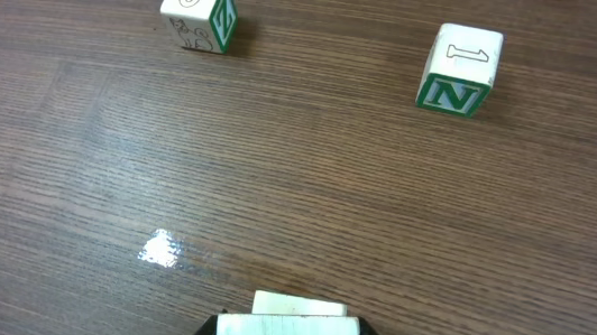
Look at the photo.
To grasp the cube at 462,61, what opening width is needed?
To grasp the cube at 462,61, the gripper must open about 1.3 inches.
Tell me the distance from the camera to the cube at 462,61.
From the viewpoint of this photo, the cube at 462,61 is 6.9 inches away.
